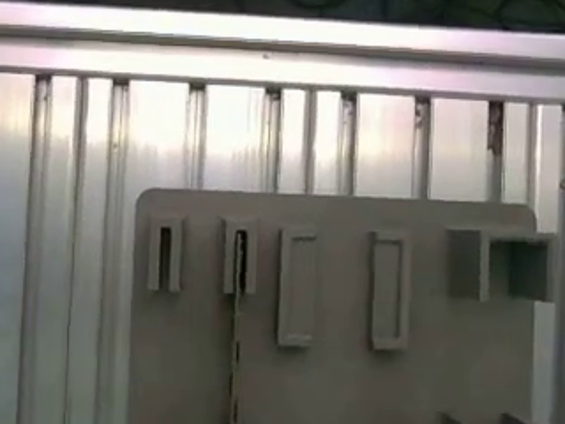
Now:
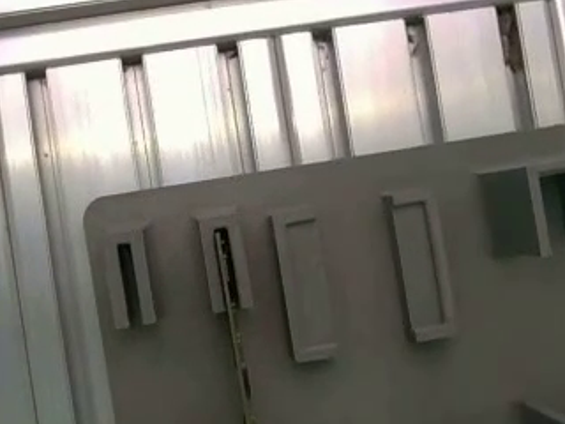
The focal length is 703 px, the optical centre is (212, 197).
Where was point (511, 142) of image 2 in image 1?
[479, 209]
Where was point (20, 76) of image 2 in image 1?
[108, 82]
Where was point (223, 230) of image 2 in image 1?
[243, 232]
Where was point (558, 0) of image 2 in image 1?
[540, 107]
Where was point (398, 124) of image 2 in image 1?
[394, 177]
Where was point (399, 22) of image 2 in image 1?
[411, 98]
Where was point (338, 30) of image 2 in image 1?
[362, 95]
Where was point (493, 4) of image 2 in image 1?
[487, 99]
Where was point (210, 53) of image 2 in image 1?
[260, 93]
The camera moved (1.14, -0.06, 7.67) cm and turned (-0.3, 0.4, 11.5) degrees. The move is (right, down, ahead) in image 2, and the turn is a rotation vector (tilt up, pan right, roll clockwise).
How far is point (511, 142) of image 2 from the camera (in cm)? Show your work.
Same point in image 1: (479, 209)
Lens distortion: small
Without the rotation = (479, 209) rotated by (0.3, -0.4, -11.5) degrees = (470, 152)
Shift in x = 470 − 511 = -41 px
Pixels from centre = 470 − 212 = 258 px
Depth = (focal length × move right − pixels from centre × move ahead) ÷ shift = (703 × 1.14 − 258 × 7.67) ÷ (-41) = (801.42 − 1978.86) ÷ (-41) = -1177.44 ÷ (-41) = 28.7 cm
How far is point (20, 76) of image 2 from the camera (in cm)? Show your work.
Same point in image 1: (108, 82)
Lens distortion: small
Without the rotation = (108, 82) rotated by (0.3, -0.4, -11.5) degrees = (82, 102)
Shift in x = 82 − 20 = 62 px
Pixels from centre = 82 − 212 = -130 px
Depth = (focal length × move right − pixels from centre × move ahead) ÷ shift = (703 × 1.14 − (-130) × 7.67) ÷ 62 = (801.42 − (-997.1)) ÷ 62 = 1798.52 ÷ 62 = 29.0 cm
